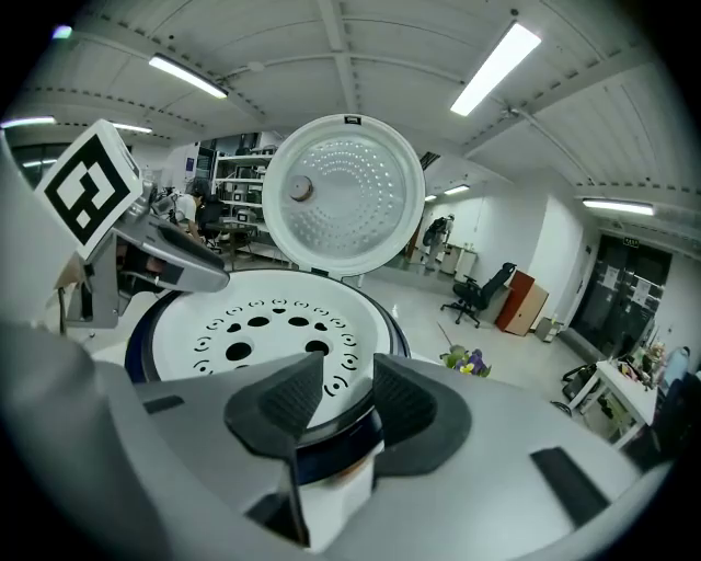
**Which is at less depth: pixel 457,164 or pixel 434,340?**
Pixel 434,340.

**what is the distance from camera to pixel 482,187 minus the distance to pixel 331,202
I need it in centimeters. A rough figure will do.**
~287 cm.

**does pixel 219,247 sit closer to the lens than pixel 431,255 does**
Yes.

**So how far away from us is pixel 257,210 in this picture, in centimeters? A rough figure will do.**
~293 cm.

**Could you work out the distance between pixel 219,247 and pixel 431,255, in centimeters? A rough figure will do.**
~460 cm.

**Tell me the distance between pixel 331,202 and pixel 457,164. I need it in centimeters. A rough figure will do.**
~421 cm.

